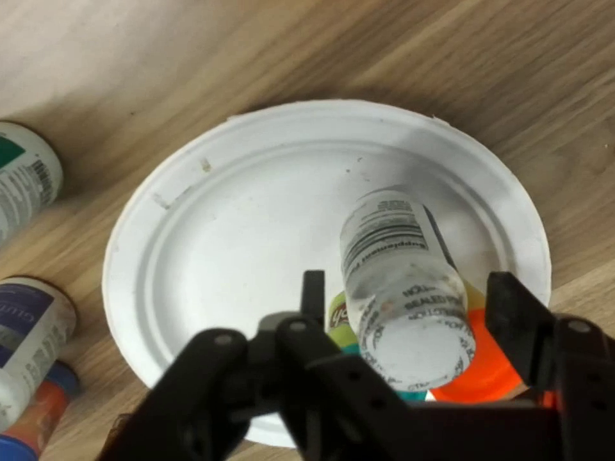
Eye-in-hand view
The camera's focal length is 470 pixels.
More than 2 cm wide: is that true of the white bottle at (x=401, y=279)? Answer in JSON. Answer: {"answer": true}
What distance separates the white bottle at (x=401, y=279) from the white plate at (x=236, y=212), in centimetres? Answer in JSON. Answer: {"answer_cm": 8.9}
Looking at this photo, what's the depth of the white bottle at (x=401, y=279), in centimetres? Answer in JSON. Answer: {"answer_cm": 16.6}
